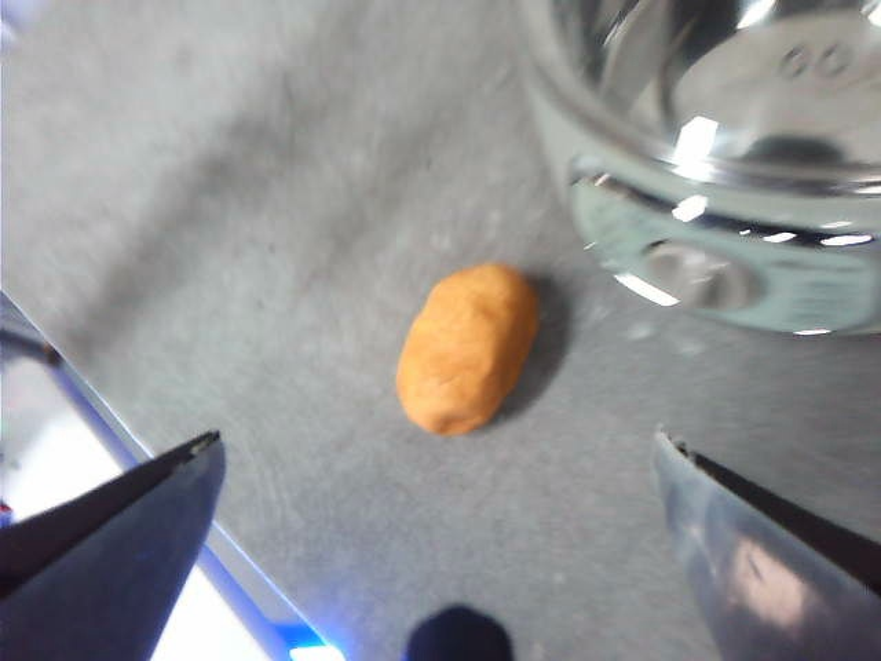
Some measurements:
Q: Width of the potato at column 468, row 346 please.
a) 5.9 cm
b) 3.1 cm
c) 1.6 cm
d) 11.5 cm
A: a
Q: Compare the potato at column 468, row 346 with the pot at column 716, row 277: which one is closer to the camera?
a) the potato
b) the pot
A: b
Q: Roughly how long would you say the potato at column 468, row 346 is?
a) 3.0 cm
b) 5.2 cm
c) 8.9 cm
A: c
